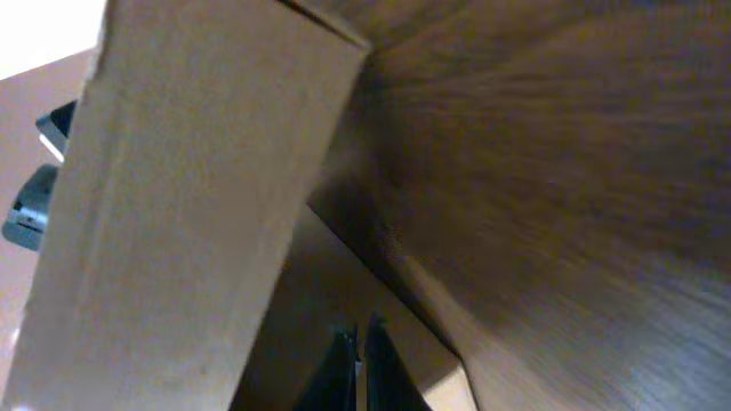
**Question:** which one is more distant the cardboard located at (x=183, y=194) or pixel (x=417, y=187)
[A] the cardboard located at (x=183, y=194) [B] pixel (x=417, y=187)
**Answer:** B

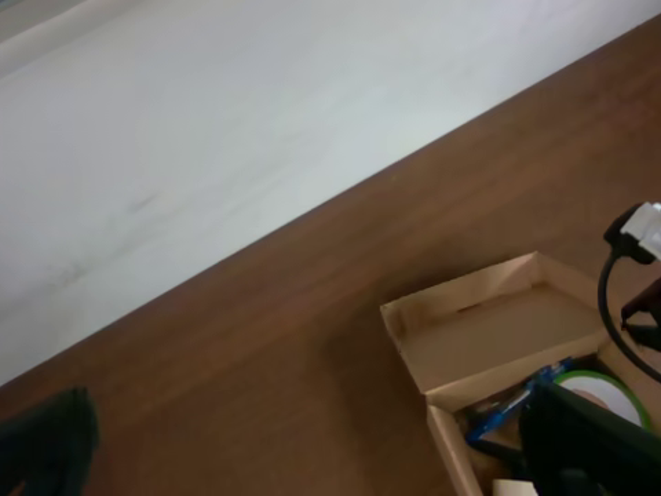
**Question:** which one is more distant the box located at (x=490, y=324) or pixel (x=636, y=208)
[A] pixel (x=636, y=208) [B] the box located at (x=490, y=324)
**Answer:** B

